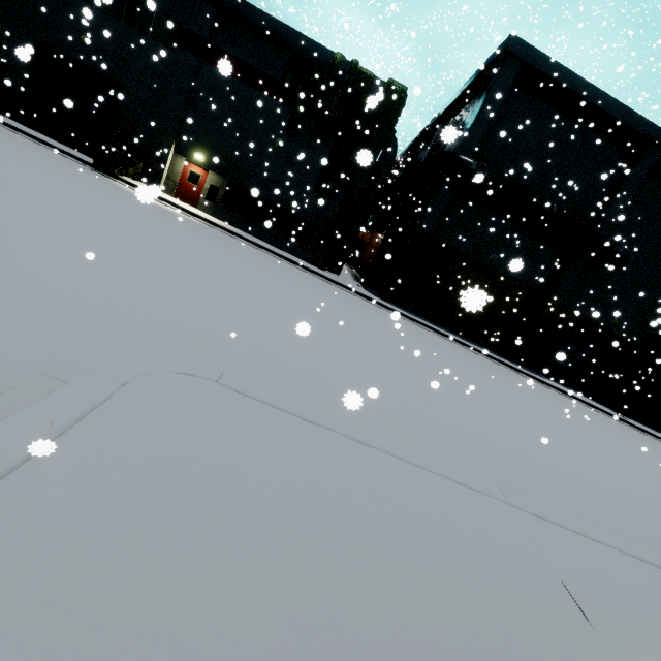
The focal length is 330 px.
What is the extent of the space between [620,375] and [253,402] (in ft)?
92.4

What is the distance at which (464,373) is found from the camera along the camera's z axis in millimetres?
13062

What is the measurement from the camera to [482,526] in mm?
3834

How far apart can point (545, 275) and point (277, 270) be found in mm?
18218

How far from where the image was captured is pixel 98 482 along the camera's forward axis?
226 centimetres

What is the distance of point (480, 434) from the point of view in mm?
7500

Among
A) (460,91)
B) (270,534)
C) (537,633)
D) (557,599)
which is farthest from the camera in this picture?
(460,91)

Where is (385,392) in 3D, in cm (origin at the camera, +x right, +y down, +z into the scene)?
(119, 135, 712)

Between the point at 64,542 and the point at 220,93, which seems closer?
the point at 64,542

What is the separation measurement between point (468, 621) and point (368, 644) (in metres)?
1.02

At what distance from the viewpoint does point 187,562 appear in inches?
81.1

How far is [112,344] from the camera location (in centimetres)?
422

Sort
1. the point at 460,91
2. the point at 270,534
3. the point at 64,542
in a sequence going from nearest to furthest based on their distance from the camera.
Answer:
the point at 64,542 → the point at 270,534 → the point at 460,91

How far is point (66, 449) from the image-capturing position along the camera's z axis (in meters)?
2.38

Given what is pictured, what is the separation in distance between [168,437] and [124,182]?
778 inches

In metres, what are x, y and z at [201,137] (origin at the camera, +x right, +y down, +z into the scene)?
(-7.51, -11.26, 19.31)

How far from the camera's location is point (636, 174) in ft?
65.4

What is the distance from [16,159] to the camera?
37.5 ft

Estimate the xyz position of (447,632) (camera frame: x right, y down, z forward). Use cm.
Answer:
(86, 222, 243)

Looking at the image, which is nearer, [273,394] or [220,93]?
[273,394]

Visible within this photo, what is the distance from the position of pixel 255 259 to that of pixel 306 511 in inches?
530

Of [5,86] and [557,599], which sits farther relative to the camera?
[5,86]

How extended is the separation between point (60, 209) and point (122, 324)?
20.6ft
